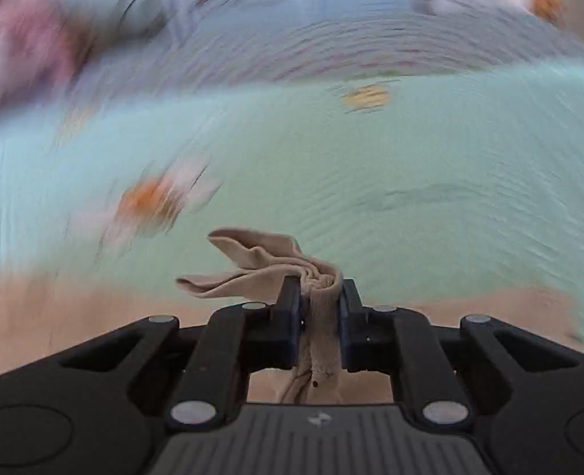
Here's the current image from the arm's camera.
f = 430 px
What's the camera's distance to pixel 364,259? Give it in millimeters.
About 327 millimeters
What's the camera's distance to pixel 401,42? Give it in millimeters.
About 899 millimeters
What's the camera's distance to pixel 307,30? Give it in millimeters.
About 1196 millimeters
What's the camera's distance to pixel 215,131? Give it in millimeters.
About 595 millimeters
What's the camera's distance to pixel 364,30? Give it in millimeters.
About 1075 millimeters
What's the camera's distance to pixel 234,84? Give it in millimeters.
About 790 millimeters
